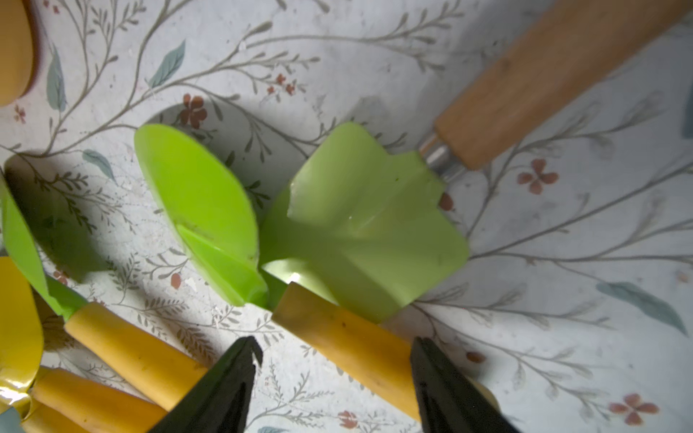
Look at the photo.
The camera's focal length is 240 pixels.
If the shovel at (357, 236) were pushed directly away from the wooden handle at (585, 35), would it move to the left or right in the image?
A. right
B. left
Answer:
B
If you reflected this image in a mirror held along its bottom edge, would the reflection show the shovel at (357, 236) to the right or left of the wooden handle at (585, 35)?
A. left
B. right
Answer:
A
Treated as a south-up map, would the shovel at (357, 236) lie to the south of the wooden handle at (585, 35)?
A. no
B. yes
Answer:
A
